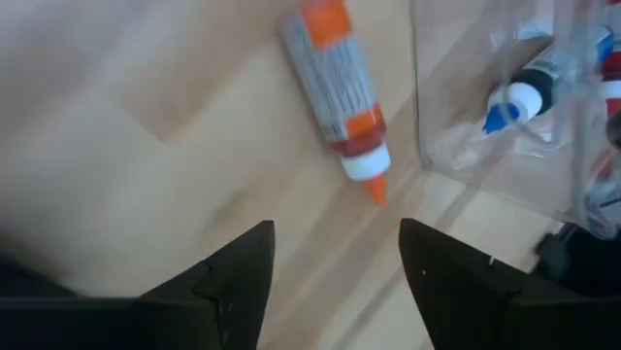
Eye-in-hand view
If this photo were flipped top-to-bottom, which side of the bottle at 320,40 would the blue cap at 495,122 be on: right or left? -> right
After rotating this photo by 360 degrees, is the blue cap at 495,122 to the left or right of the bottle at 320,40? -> right
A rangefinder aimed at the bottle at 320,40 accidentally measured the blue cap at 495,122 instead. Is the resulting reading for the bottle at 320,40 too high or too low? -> too high
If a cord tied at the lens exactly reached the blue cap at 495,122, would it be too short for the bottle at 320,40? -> no
